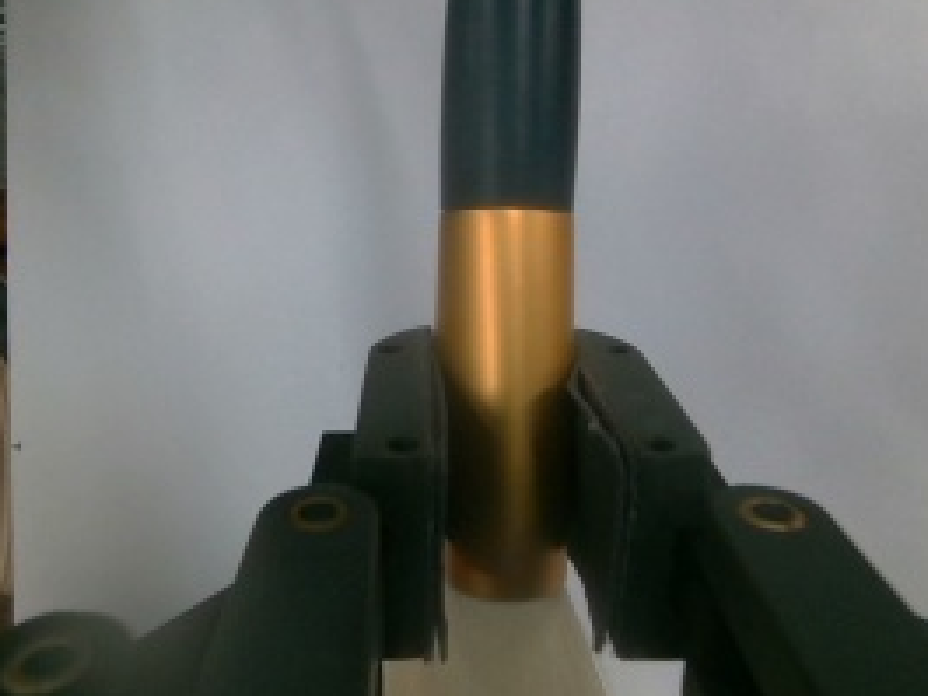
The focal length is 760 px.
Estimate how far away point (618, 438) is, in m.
0.076
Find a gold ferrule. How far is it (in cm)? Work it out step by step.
Pixel: (506, 292)
Edges: (449, 403), (565, 403)
Size in pixels = 565 - 449 = 116 px
Real size ≈ 1.3 cm
Distance from the camera = focal length × real size / size in pixels = 760 × 1.3 / 116 = 8.5 cm
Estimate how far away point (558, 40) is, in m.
0.076
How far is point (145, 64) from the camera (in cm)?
25.5
